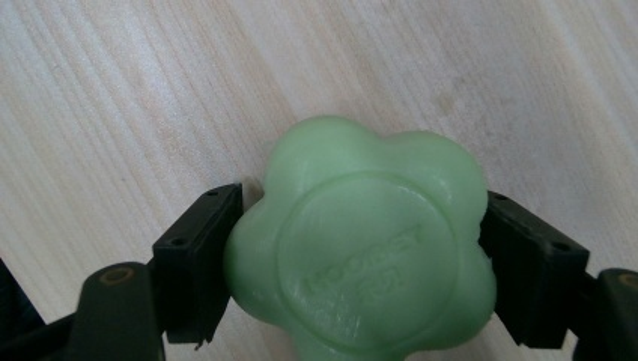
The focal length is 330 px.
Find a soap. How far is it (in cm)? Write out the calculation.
Location: (357, 266)
Endpoints: (229, 238), (477, 238)
Apparent size = 477 − 229 = 248 px
Real size ≈ 4.9 cm
Depth = focal length × real size ÷ apparent size = 330 × 4.9 ÷ 248 = 6.5 cm
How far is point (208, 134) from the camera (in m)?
0.10
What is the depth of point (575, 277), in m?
0.06
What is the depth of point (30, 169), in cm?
10.2
